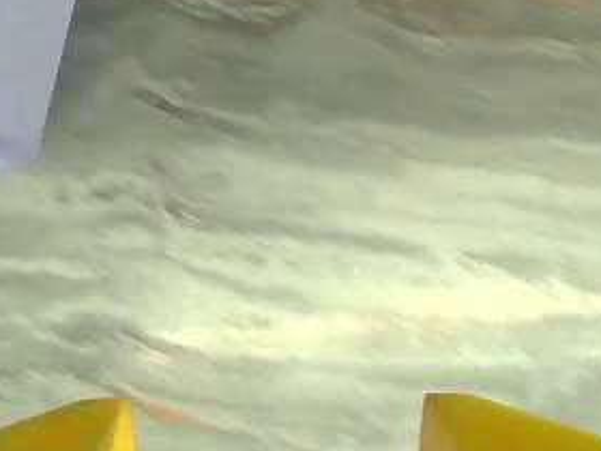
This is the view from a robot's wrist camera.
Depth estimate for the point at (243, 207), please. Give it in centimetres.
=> 14.3
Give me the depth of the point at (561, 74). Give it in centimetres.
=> 13.4
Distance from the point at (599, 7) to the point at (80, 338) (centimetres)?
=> 10.4
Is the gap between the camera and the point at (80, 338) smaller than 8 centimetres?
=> Nope
